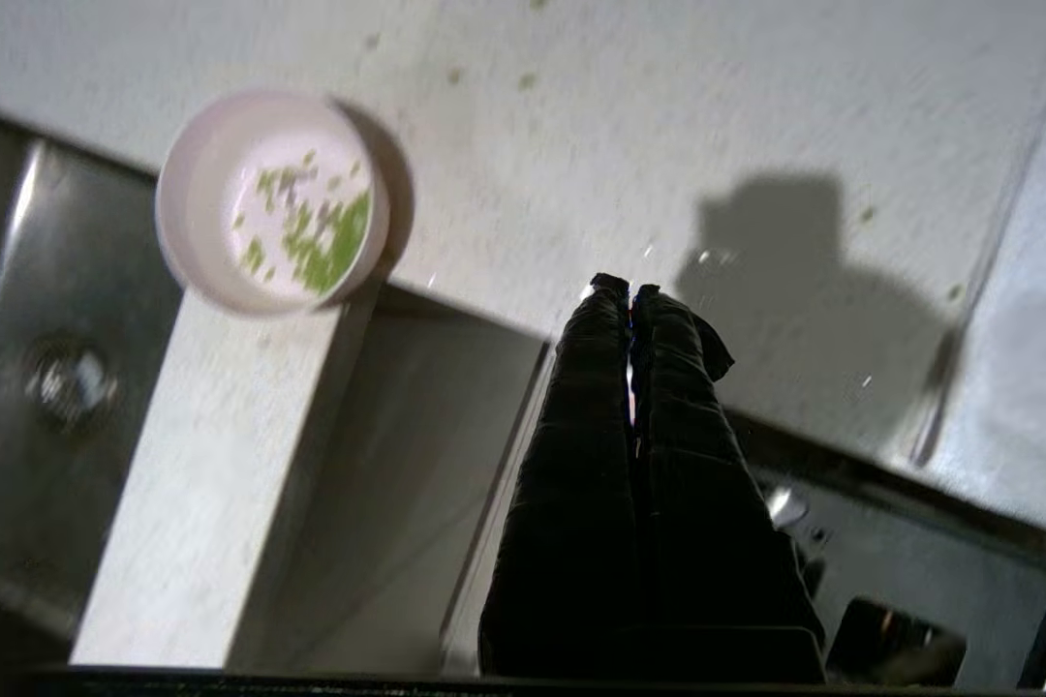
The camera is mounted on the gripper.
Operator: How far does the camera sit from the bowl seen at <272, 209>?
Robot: Approx. 0.35 m.
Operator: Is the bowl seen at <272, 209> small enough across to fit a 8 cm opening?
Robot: Nope.
